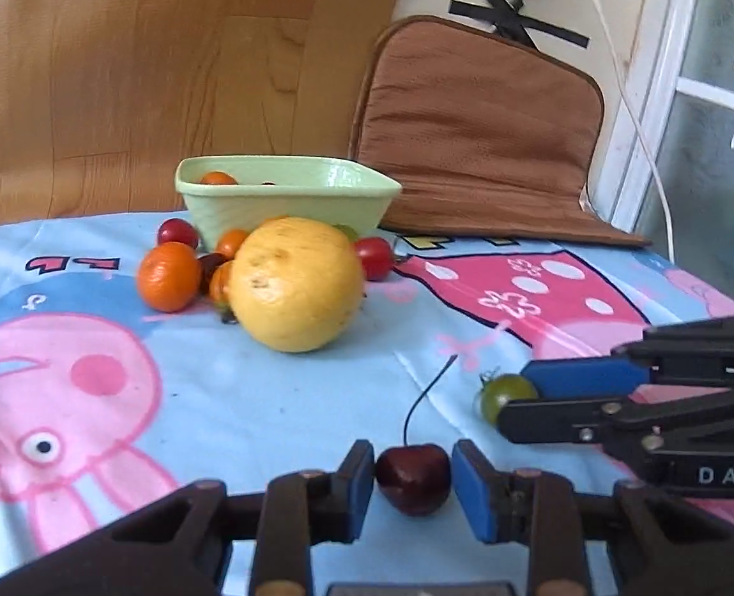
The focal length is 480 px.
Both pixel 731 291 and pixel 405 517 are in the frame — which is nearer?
pixel 405 517

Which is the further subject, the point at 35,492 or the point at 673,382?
the point at 673,382

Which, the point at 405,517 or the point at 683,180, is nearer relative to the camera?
the point at 405,517

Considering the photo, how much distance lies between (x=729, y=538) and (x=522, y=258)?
369 mm

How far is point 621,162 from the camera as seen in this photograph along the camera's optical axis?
65.0 cm

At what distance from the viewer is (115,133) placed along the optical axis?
0.421 meters

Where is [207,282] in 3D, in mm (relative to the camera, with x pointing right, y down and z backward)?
(-94, -10, -271)

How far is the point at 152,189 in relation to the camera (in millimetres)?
450

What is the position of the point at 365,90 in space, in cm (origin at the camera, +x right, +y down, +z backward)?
(-0.6, -23.0, -49.4)

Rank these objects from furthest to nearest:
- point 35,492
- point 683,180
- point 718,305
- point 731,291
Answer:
point 683,180 > point 731,291 > point 718,305 > point 35,492

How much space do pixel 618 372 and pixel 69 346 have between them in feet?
0.874

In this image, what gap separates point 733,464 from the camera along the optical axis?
0.326 feet

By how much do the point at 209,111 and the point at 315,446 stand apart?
15.72 inches

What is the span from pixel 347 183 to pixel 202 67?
0.196 meters

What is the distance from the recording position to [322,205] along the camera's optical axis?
332 millimetres

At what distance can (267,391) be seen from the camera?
0.207 metres

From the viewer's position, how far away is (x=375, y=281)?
322 mm

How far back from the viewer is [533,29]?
1.728ft

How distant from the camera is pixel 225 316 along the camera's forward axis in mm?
250

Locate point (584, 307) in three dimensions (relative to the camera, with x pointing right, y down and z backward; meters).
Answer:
(0.162, 0.005, -0.331)

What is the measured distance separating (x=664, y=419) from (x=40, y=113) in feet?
1.790

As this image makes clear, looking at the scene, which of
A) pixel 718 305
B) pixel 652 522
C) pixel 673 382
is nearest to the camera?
pixel 652 522

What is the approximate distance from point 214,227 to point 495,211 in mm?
333
